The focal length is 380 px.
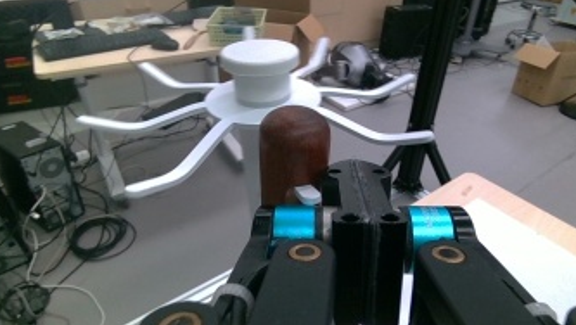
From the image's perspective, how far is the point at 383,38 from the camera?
10.915ft

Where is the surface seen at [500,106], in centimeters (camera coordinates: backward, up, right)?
(-254.3, 39.8, 150.1)

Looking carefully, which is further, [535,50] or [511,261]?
[535,50]

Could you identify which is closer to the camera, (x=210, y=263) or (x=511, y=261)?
(x=511, y=261)

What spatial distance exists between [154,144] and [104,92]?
36.7cm

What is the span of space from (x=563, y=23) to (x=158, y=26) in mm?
4573

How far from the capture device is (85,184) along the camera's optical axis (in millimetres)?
1763

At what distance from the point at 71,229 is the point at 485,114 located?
243.3 cm

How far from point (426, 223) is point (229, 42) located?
4.939ft

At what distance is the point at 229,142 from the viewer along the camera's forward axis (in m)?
1.975

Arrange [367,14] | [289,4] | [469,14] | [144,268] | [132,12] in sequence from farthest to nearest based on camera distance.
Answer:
[469,14]
[367,14]
[289,4]
[132,12]
[144,268]

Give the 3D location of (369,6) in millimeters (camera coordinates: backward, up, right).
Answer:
(-3202, 1340, 700)

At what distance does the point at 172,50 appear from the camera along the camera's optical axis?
56.48 inches

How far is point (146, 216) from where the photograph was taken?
161.5 cm

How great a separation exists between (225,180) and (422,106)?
3.154 feet

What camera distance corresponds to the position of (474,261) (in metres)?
0.065

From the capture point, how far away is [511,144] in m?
2.120

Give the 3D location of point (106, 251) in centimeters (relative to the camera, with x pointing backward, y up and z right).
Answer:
(-144.6, -33.4, -67.7)

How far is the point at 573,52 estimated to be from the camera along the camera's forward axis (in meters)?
2.393

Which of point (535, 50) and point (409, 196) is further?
point (535, 50)

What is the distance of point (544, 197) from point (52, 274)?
82.60 inches

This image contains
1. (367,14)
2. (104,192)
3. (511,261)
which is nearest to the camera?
(511,261)

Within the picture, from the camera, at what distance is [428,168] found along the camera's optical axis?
1912mm
